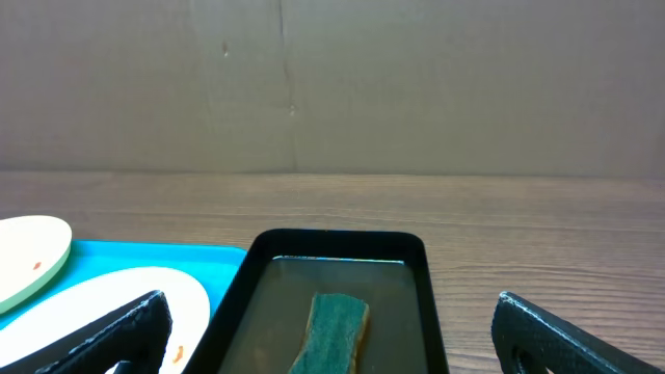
To line up with the white plate at (81, 304), the gripper must shift left.
Aligning the claw with the green sponge at (340, 312) in the gripper's own frame takes 0.3 in to the right and 6.0 in down.
Only counting the approach direction, the green sponge at (340, 312) is forward of the fingertip plane by 6.0 in.
